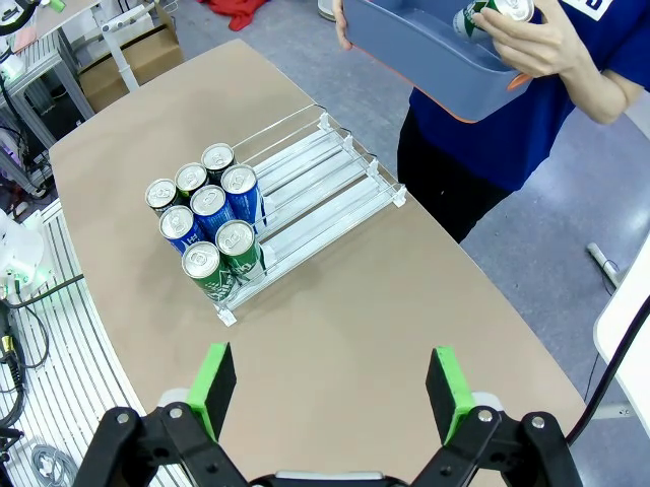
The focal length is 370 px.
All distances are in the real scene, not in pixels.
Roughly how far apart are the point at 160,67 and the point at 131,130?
52.83 inches

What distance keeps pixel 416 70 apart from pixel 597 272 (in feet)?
5.728

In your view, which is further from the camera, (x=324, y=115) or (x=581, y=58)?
(x=324, y=115)

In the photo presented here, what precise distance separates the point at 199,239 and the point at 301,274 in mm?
175

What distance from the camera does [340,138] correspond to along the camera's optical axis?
698mm

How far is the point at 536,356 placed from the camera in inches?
20.97

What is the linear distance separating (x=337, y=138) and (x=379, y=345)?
0.403m

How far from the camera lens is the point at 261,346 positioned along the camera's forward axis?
548 millimetres

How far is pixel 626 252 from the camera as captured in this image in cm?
156.5

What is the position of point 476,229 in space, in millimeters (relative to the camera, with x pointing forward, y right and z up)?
(1614, 714, 106)

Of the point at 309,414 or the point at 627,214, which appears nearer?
the point at 309,414

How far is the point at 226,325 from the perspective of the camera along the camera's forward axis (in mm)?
558

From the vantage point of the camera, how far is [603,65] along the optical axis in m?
0.380

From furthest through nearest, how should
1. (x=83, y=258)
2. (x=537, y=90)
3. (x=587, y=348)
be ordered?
1. (x=587, y=348)
2. (x=83, y=258)
3. (x=537, y=90)

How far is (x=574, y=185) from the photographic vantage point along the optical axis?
5.668 feet

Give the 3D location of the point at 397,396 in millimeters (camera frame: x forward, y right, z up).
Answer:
(516, 110, -218)

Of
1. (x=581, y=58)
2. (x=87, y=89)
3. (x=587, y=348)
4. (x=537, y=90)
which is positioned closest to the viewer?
(x=581, y=58)

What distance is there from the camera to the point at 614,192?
5.639 feet

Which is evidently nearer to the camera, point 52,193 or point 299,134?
point 299,134

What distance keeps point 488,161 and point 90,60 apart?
2.272 m

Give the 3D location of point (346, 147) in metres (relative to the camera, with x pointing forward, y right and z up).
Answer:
(0.685, 0.042, 0.202)

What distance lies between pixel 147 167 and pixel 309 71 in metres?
1.617

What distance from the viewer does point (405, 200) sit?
2.131 ft
